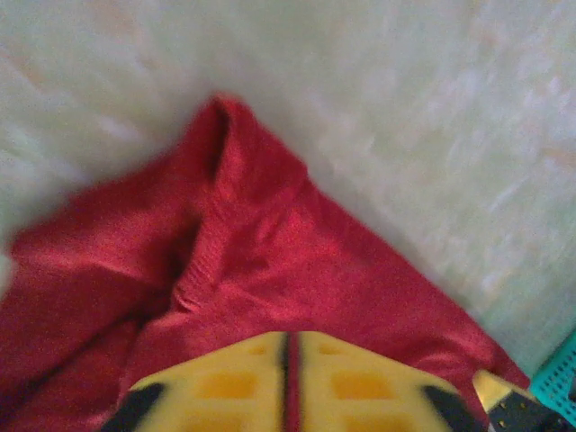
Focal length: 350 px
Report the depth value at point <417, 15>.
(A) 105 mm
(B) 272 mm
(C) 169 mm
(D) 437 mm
C
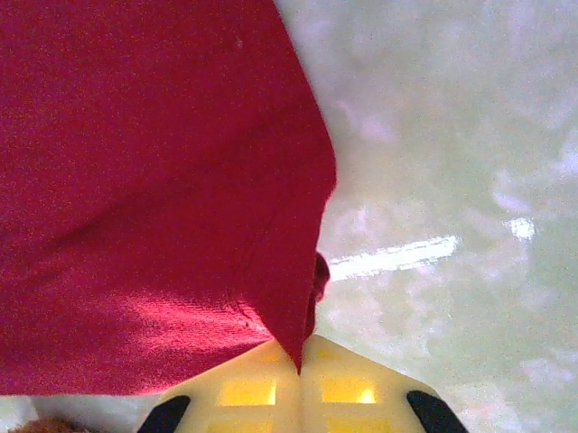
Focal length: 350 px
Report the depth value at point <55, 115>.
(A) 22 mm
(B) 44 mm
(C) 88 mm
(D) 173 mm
D
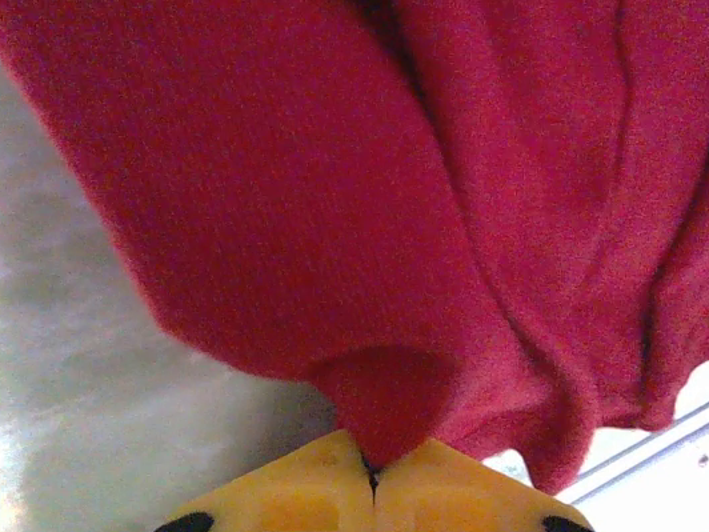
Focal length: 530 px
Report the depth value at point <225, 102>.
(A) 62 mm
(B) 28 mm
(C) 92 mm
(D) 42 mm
A
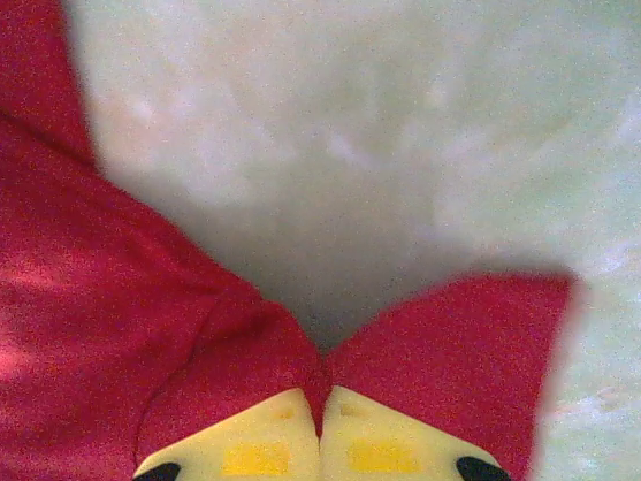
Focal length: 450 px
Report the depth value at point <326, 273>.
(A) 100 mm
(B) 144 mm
B
